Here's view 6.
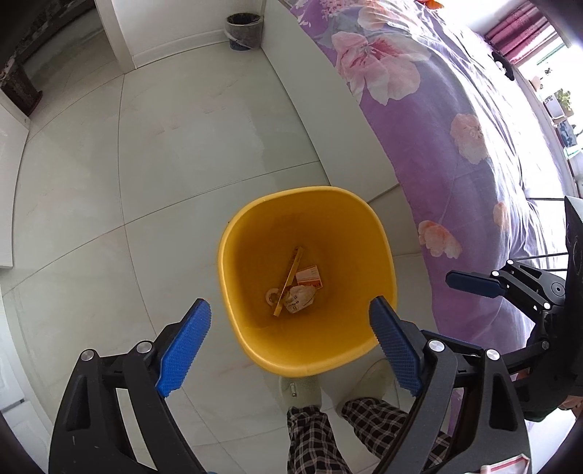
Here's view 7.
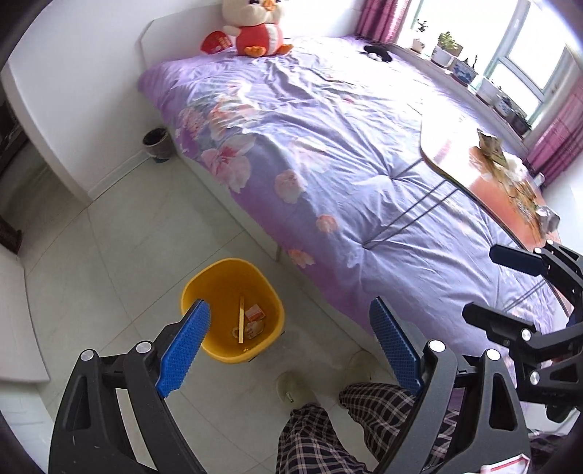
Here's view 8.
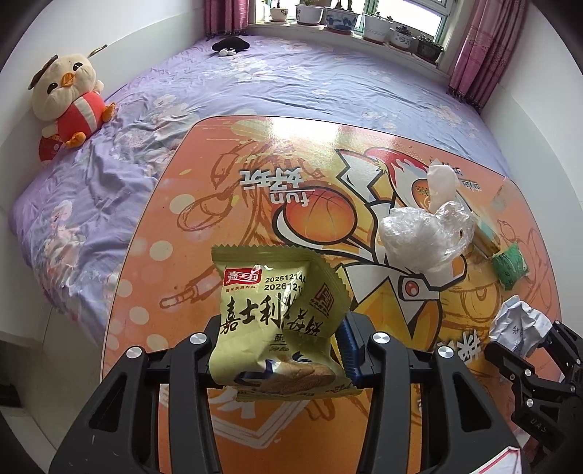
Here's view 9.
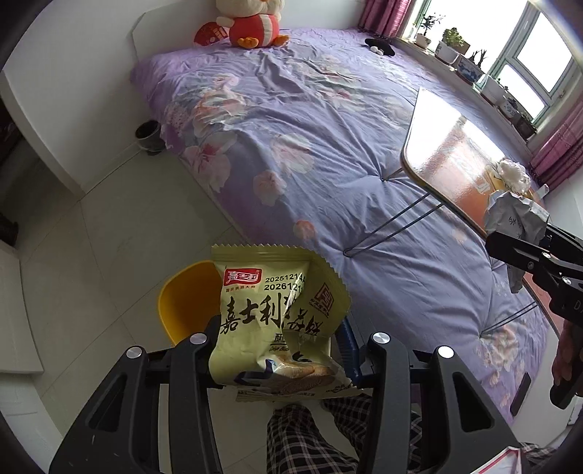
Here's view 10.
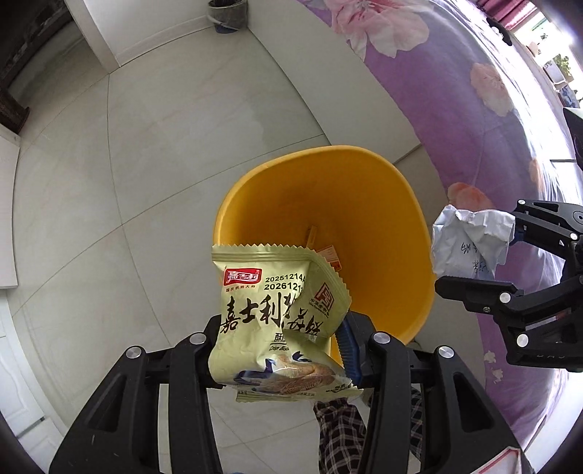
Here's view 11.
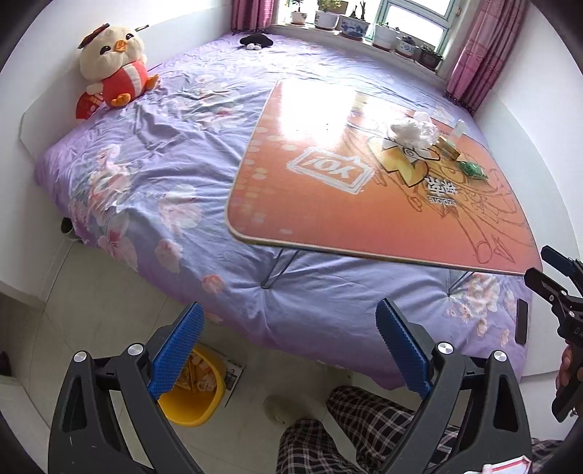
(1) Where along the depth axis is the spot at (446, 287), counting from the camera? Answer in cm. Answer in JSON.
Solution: {"value_cm": 47.6}
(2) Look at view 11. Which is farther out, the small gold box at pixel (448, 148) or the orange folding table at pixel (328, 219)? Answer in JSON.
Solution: {"value": "small gold box"}
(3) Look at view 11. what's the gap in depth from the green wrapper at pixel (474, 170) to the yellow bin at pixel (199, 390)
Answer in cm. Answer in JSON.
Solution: {"value_cm": 27.0}
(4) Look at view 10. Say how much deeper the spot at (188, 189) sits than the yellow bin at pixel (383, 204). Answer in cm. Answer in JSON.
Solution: {"value_cm": 29.3}
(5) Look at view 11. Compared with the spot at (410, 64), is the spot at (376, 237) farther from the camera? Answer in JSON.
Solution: {"value": false}
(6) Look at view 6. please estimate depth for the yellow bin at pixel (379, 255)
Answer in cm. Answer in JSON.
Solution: {"value_cm": 28.5}
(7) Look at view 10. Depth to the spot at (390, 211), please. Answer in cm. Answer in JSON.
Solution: {"value_cm": 25.0}
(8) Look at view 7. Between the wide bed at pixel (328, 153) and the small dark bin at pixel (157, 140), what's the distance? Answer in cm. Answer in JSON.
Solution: {"value_cm": 103.6}
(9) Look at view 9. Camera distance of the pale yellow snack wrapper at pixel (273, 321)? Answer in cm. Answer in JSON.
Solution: {"value_cm": 7.3}
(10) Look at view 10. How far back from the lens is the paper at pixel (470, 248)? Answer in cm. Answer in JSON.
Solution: {"value_cm": 10.5}
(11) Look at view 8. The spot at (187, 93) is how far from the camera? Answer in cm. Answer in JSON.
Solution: {"value_cm": 70.5}
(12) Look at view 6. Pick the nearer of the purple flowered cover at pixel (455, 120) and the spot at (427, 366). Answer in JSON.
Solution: {"value": "spot at (427, 366)"}
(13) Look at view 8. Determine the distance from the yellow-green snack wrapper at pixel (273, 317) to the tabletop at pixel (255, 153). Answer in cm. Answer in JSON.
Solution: {"value_cm": 17.5}
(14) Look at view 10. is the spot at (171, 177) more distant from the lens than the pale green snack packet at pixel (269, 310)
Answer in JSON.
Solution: {"value": true}
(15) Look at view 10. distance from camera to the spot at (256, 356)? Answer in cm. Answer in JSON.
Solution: {"value_cm": 6.2}
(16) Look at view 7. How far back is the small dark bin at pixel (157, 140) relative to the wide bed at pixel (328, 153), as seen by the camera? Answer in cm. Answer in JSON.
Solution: {"value_cm": 48.0}
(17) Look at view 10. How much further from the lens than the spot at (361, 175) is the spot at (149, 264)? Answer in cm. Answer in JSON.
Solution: {"value_cm": 27.0}
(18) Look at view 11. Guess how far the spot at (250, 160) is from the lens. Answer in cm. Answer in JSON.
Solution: {"value_cm": 22.8}
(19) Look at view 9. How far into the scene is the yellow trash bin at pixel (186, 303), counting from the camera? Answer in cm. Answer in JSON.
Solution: {"value_cm": 56.4}
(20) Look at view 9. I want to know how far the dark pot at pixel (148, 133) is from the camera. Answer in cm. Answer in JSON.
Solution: {"value_cm": 95.7}
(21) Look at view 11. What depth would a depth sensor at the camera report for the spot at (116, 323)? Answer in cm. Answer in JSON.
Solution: {"value_cm": 72.7}
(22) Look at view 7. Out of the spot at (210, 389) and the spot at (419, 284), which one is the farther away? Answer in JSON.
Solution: {"value": "spot at (210, 389)"}
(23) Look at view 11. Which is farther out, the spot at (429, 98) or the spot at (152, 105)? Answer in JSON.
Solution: {"value": "spot at (429, 98)"}
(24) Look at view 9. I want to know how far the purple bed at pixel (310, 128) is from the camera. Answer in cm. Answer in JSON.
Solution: {"value_cm": 54.8}
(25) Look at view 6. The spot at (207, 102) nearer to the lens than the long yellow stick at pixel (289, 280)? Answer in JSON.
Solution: {"value": false}
